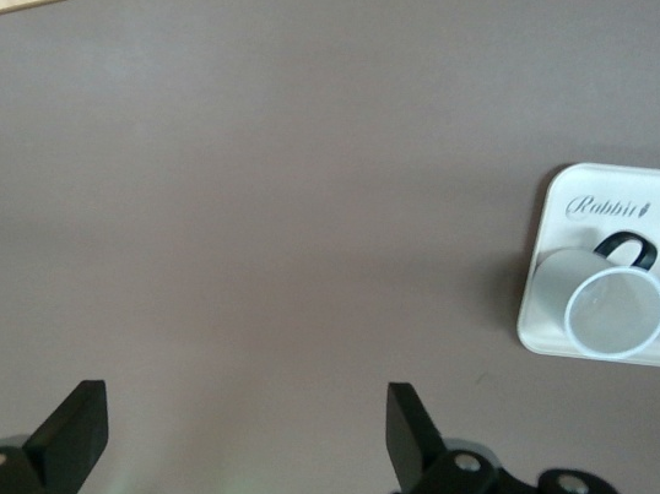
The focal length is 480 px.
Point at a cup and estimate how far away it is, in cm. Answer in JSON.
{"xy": [609, 305], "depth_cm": 51.6}
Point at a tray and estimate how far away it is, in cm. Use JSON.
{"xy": [593, 199], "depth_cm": 51.5}
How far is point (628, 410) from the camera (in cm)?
57.5
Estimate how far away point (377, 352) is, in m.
0.574
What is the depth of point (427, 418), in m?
0.126
